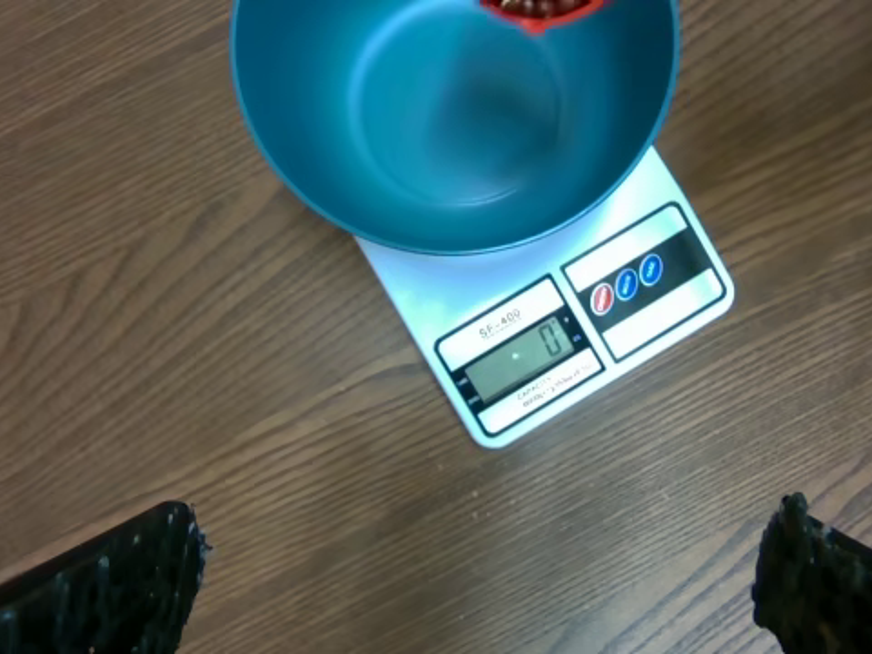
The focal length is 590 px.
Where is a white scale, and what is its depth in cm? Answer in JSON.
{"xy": [542, 317], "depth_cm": 29.1}
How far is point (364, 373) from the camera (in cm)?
30.9
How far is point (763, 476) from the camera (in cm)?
30.3
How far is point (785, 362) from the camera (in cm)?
30.8
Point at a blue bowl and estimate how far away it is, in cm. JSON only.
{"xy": [453, 129], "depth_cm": 28.1}
